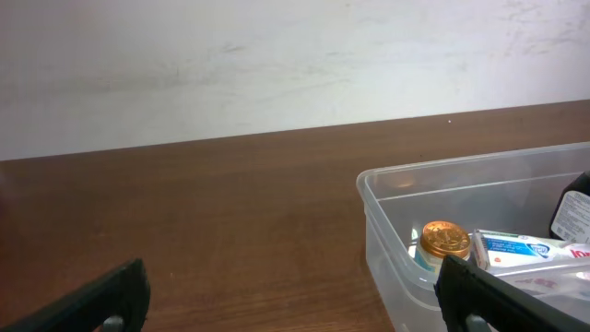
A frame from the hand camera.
Question: Quick one: lateral offset from the jaws to the container at <387, 181>?
Answer: right by 8.8 cm

Question: State whether the jar at <443, 241> appears left or right of the gripper.
Answer: right

Question: I need to center on the box at <522, 249>. Shift left or right?
Answer: right

Question: How much farther forward along the tool axis is the container at <387, 181> than the fingertips?
Answer: 18.0 cm

Question: Compute the distance along the gripper's forward axis from the finger tips to the jar at <443, 241>.
Answer: 13.3 cm

Question: From the fingertips, how far forward (along the gripper axis) is the box at <522, 249>?
Answer: 13.5 cm

